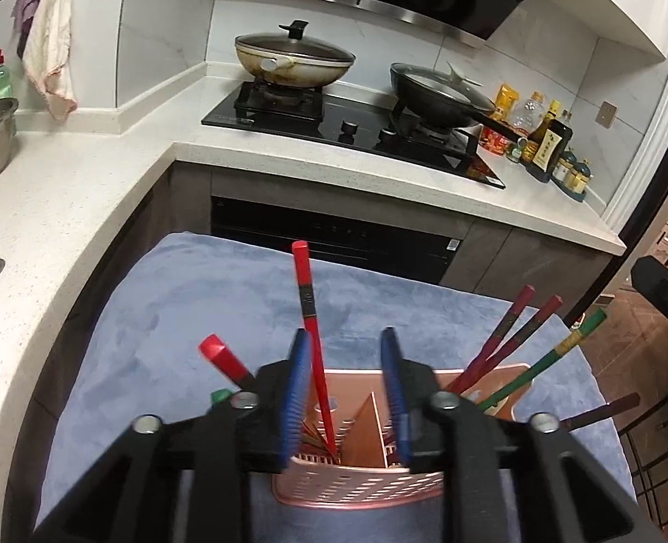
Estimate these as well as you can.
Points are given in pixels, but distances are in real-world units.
line length the spot at x=577, y=313 to the spot at x=337, y=380 ... 128.0 cm.
dist the spot at x=399, y=233 to the spot at x=274, y=458 ... 71.5 cm.
the spot at x=269, y=423 depth ... 7.7 cm.
